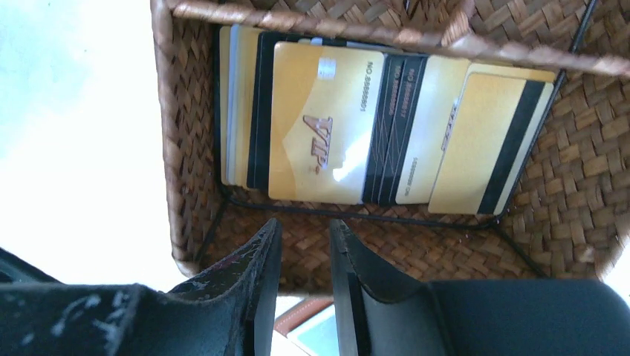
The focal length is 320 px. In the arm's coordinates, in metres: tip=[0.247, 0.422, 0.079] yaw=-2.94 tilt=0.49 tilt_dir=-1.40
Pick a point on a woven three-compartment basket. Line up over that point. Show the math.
Woven three-compartment basket: pixel (565, 220)
Going straight down, the gripper lands at: (306, 189)
Error right in the image ≈ 0.134 m
Error up in the image ≈ -0.005 m
Image right, in the arm's axes = (cos(yaw), sin(yaw)) = (cos(-2.94), sin(-2.94)) = (-0.980, -0.200)
Image up, in the arm's axes = (-sin(yaw), cos(yaw)) = (0.200, -0.980)
Move = error right * image right + error up * image up = 0.134 * (-0.980, -0.200) + (-0.005) * (0.200, -0.980) = (-0.132, -0.022) m
New position = tip + move = (0.247, 0.422) + (-0.132, -0.022) = (0.115, 0.400) m
Distance to move = sqrt((-0.132)^2 + (-0.022)^2) = 0.134 m
Already lined up (within 0.02 m)? 0.134 >= 0.02, so no
